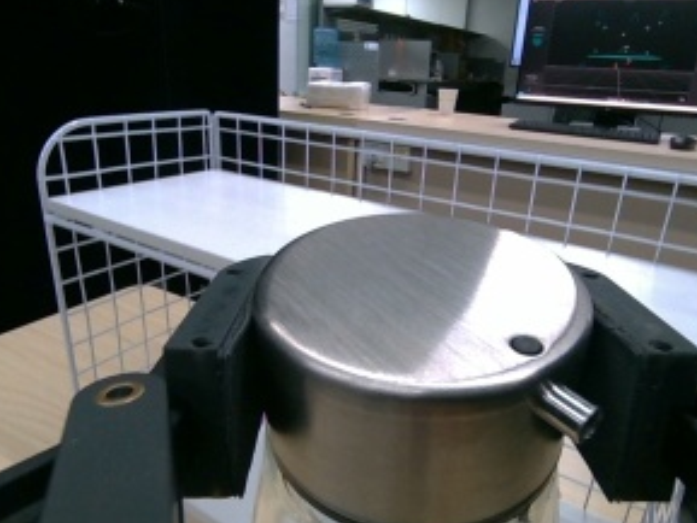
Which one's nearer, pixel (693,222) or pixel (493,442)? Answer: pixel (493,442)
In terms of distance from the camera, does pixel (640,71) exceed pixel (295,406)? Reply YES or NO. Answer: YES
What is the distance between the camera and pixel (469,300)? Round it. Answer: approximately 7 centimetres
Depth comparison between pixel (184,338) and pixel (8,239): which is farther? Answer: pixel (8,239)
Can you estimate how far pixel (184,338) is from pixel (493,442)? Round it. Answer: approximately 4 centimetres
Calculate the distance from pixel (693,222) to pixel (8,239). Round it. Answer: approximately 173 centimetres
